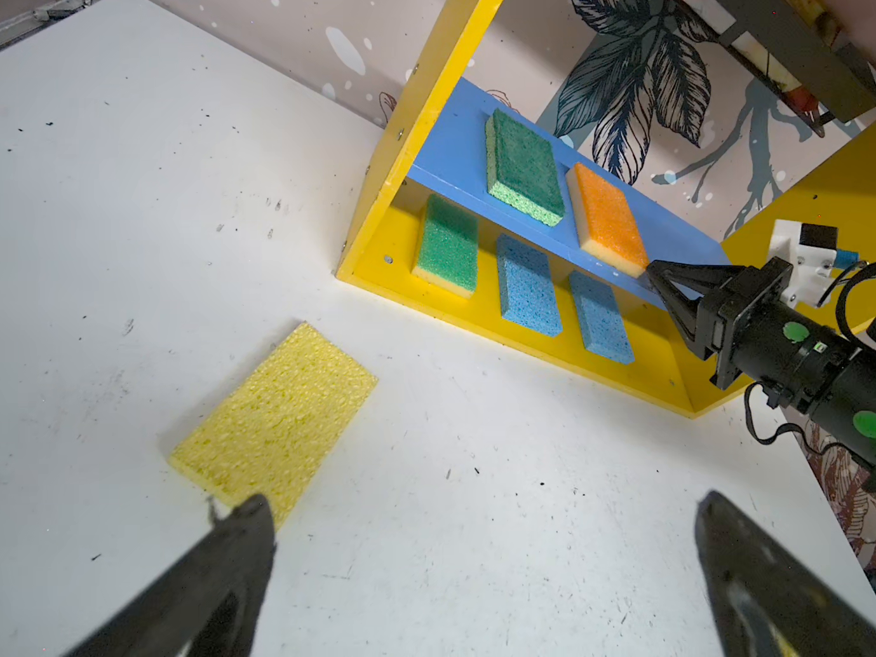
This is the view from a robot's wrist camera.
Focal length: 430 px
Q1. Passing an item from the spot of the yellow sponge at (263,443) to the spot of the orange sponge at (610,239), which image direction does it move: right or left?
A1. Right

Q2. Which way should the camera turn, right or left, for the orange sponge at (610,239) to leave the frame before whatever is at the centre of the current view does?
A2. Left

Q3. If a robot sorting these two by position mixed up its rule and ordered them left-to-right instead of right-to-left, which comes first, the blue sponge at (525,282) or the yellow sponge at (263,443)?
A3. The yellow sponge

